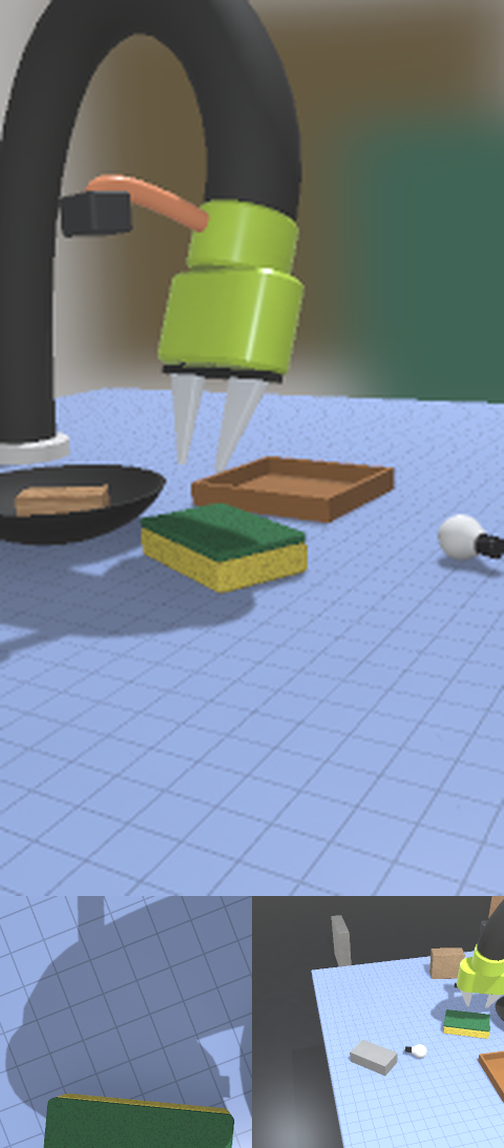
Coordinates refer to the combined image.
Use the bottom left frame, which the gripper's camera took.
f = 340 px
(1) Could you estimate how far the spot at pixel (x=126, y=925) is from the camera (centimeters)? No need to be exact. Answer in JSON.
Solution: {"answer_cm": 22}
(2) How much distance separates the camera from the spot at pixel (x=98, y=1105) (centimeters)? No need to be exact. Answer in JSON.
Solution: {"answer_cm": 18}
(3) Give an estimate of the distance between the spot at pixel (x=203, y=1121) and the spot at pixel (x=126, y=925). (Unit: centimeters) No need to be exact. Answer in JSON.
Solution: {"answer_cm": 13}
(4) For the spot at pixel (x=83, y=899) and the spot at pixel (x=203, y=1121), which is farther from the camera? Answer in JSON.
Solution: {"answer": "spot at pixel (x=83, y=899)"}
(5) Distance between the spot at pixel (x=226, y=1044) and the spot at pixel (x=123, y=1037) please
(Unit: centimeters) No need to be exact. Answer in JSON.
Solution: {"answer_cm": 6}
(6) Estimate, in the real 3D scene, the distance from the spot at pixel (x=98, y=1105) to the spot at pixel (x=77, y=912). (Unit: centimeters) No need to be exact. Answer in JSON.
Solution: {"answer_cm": 12}
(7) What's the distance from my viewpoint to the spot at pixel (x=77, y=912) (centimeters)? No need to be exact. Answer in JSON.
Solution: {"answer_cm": 22}
